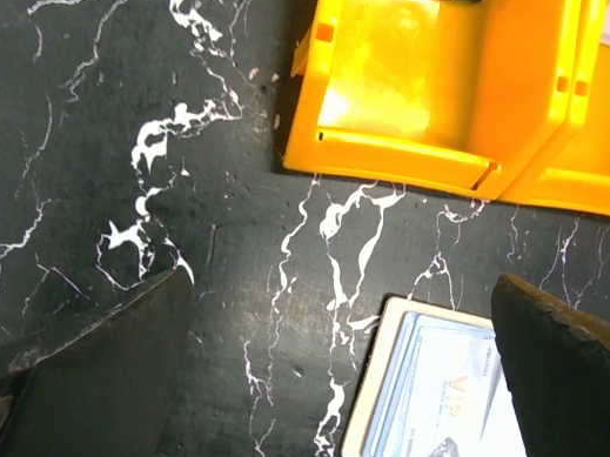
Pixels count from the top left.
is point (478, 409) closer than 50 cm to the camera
Yep.
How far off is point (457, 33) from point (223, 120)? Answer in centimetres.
approx 14.5 cm
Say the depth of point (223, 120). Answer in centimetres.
About 27.8 cm from the camera.
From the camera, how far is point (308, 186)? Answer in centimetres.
About 28.9 cm.
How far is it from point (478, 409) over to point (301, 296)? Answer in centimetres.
Best guess: 13.5 cm.
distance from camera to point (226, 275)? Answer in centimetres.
The depth is 28.7 cm.
